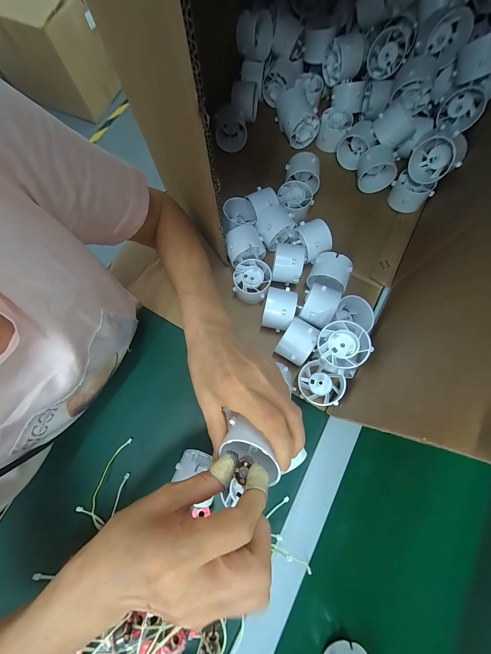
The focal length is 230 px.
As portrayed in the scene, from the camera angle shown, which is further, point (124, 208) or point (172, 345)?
point (172, 345)

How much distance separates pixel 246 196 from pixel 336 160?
17.5 centimetres

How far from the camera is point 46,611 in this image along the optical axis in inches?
5.83

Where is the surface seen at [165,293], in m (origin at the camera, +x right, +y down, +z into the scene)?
(-0.114, -0.048, 0.334)

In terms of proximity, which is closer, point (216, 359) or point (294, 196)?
point (216, 359)

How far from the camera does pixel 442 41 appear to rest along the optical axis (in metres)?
0.287

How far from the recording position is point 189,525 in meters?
0.134

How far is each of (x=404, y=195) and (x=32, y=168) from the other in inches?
16.22

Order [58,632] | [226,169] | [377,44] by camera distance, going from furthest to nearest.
1. [226,169]
2. [377,44]
3. [58,632]

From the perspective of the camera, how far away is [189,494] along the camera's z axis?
0.161 meters

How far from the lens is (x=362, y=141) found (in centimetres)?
33.8

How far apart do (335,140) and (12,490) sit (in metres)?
0.564

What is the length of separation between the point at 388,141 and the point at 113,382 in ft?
1.679

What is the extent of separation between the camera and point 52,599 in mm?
149

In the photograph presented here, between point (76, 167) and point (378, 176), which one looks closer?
point (76, 167)

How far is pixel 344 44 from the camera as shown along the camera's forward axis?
1.012 feet

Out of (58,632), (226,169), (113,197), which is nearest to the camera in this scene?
(58,632)

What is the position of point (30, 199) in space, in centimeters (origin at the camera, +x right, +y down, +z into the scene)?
(-14.9, -8.9, 16.2)

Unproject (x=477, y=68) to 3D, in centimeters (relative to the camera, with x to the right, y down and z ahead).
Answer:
(26.9, -30.0, 27.1)

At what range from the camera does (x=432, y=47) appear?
0.291m

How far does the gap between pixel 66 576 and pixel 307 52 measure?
65.5 centimetres

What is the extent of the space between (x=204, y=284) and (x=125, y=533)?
20.5 centimetres

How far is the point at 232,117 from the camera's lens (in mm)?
366
